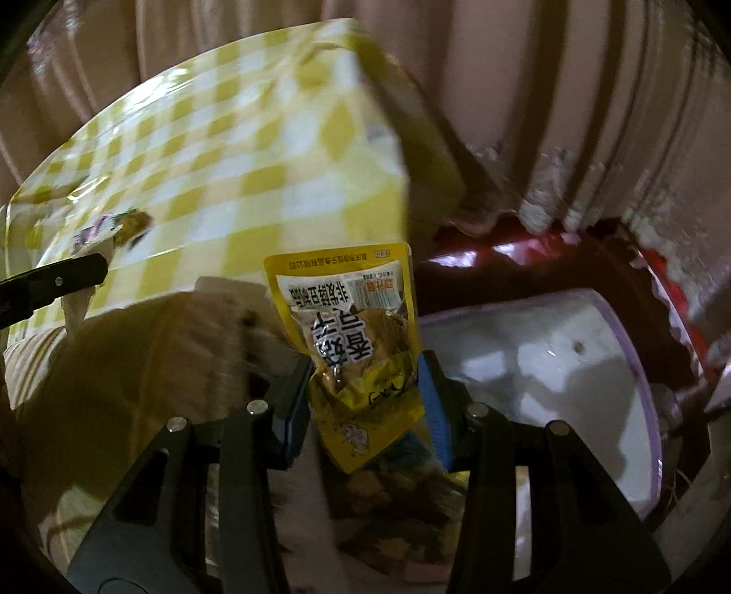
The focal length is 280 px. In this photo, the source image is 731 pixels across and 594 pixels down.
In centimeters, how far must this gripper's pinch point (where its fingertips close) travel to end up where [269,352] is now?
7.7

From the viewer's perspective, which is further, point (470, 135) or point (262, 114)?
point (470, 135)

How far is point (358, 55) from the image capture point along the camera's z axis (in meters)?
0.226

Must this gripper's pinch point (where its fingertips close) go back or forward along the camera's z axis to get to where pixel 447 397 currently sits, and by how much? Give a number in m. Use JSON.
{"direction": "back", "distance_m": 0.045}

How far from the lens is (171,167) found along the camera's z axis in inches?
13.74

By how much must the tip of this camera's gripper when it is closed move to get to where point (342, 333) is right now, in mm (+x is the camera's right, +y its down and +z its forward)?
(-12, -17, -7)

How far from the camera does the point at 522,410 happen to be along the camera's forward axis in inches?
10.01

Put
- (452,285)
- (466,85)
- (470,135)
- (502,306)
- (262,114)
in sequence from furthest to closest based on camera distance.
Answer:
(452,285)
(470,135)
(466,85)
(262,114)
(502,306)

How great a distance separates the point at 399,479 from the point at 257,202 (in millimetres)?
306

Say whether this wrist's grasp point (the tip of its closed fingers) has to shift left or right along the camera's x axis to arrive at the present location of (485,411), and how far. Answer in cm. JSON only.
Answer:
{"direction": "right", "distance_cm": 3.5}

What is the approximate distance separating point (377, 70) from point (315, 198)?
0.551ft

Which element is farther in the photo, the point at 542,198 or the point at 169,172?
the point at 542,198

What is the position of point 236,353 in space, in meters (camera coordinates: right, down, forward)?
(-0.076, 0.038, 0.148)

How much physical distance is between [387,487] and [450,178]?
0.407m

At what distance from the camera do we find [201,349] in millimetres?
133

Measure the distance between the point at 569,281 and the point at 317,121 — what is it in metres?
1.120

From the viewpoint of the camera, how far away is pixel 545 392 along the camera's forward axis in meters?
0.267

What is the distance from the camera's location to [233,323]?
15.6 centimetres

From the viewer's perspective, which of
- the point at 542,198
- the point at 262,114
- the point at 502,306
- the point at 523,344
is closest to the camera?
the point at 502,306

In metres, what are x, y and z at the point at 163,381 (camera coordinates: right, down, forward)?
(-0.105, 0.048, 0.111)

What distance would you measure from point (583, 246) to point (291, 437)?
4.724 ft

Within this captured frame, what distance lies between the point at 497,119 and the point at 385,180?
0.542 meters

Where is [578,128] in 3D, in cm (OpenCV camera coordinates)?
(59.1, -44.9, 52.4)

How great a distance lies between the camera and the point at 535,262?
3.311 feet

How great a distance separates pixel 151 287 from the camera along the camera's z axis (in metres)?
0.217

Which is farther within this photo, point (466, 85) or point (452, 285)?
point (452, 285)

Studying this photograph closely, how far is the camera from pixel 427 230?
0.461 meters
